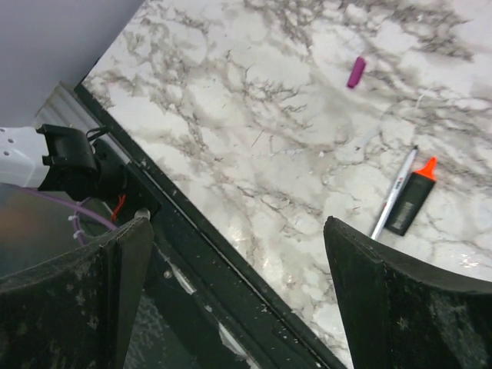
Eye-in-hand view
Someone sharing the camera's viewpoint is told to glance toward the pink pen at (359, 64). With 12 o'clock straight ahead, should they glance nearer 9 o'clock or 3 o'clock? 3 o'clock
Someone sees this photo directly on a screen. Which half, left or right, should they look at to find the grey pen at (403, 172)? right
